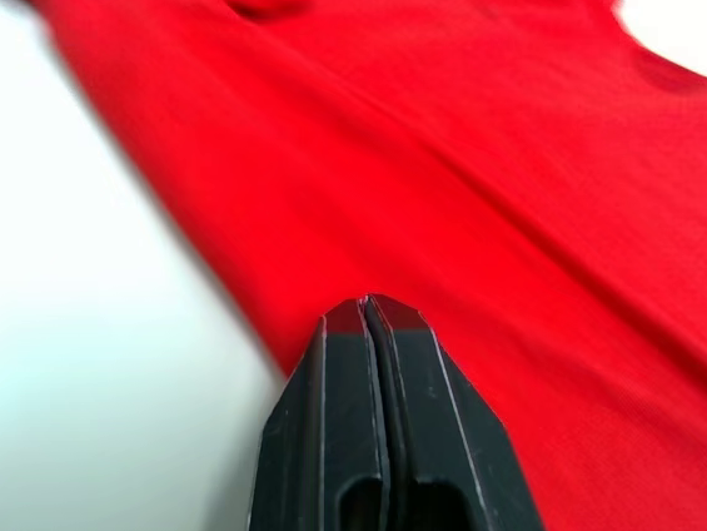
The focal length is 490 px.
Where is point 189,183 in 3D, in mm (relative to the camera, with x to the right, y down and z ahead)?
(-38, -19, 113)

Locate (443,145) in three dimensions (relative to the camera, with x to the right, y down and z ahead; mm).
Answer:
(25, -33, 138)

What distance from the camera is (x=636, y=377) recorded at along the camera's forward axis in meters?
0.101

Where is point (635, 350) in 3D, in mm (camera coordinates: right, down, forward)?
(60, 18, 106)

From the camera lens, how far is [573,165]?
148mm

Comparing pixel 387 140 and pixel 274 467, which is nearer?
pixel 274 467

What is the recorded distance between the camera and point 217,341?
0.335 ft

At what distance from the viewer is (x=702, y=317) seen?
114mm

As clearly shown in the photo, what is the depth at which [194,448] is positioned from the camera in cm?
8.7

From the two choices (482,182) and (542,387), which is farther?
(482,182)

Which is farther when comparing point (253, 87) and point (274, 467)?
point (253, 87)

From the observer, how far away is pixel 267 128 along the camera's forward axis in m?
0.130

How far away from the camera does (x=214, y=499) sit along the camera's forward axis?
8.2cm

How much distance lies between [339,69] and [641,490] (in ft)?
0.458

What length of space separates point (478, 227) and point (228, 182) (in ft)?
0.205

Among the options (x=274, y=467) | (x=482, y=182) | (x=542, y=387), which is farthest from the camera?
(x=482, y=182)

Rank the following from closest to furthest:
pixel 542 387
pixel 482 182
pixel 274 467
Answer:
pixel 274 467, pixel 542 387, pixel 482 182

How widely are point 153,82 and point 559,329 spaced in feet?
0.402

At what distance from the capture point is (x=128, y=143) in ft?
0.409

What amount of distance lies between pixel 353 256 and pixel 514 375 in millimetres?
41

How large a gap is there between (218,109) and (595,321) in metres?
0.107

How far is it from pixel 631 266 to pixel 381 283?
0.065m

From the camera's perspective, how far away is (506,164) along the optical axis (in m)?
0.140
